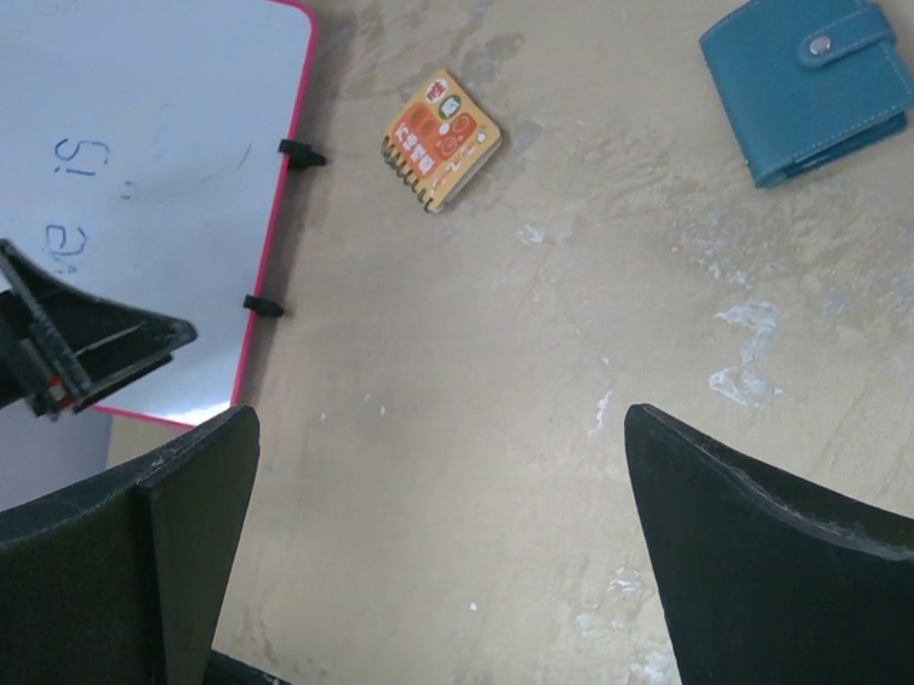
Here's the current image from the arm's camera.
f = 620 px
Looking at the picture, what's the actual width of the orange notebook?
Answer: 8.1 cm
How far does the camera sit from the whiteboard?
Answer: 57.0 cm
